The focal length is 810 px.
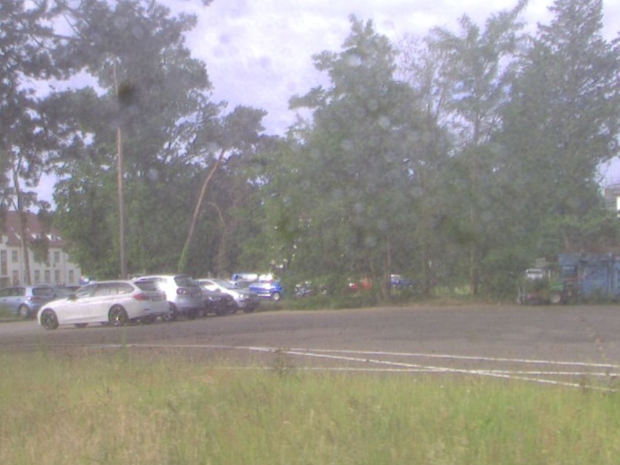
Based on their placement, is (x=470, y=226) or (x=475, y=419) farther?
(x=470, y=226)

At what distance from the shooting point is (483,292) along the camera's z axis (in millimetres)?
30221

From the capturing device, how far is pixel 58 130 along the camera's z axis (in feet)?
54.5

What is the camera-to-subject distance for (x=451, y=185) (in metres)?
32.3

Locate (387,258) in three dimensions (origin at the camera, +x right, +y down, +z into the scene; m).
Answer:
(3.10, 1.07, 33.39)

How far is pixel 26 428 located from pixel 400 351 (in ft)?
26.3

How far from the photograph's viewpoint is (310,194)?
30.5 m

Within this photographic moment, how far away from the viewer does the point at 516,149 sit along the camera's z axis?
27.8 m

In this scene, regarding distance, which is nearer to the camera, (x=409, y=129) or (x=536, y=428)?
(x=536, y=428)

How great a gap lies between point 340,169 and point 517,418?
23.7 metres

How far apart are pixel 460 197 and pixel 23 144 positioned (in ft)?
46.0

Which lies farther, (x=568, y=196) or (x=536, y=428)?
(x=568, y=196)

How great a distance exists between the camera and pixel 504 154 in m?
26.8

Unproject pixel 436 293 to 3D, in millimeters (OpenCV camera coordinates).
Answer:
(5444, 2613, 36088)

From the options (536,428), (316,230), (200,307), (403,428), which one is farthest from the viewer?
(316,230)

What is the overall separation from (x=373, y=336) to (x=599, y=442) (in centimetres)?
1039

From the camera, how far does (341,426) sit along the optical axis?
537 cm

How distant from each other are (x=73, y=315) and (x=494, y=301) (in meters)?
14.7

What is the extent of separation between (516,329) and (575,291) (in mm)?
11715

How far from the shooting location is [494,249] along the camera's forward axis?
3139 cm

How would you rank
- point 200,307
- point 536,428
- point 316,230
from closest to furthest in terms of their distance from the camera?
point 536,428 → point 200,307 → point 316,230

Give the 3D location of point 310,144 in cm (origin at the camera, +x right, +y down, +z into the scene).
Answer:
(-4, -302, 3005)

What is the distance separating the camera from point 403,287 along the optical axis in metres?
32.8
